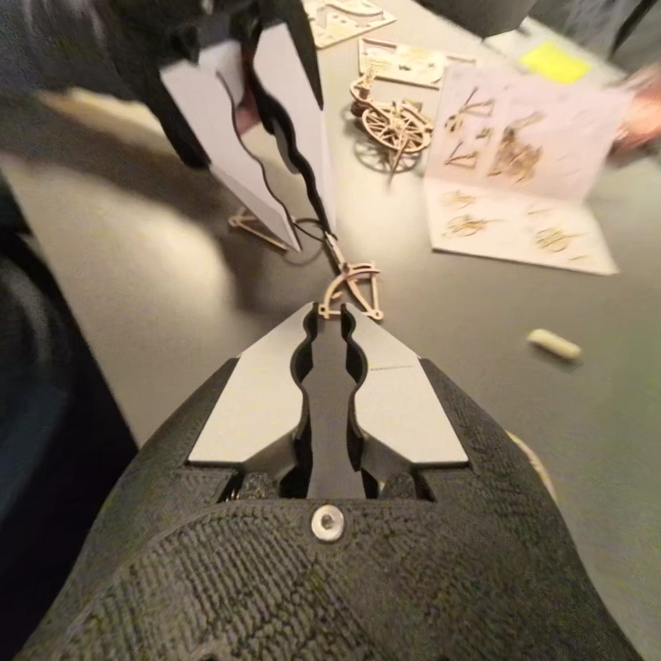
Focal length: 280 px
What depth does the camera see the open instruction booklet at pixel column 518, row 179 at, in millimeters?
Roughly 265 mm
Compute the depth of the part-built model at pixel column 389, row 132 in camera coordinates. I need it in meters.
Roughly 0.263 m
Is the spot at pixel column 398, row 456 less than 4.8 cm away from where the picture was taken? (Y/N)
N
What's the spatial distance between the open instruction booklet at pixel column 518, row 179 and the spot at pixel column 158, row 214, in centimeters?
Roughly 31.9 cm
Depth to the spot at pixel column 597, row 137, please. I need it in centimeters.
Roughly 25.1 cm
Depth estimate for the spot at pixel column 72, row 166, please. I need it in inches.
Roughly 8.5 in
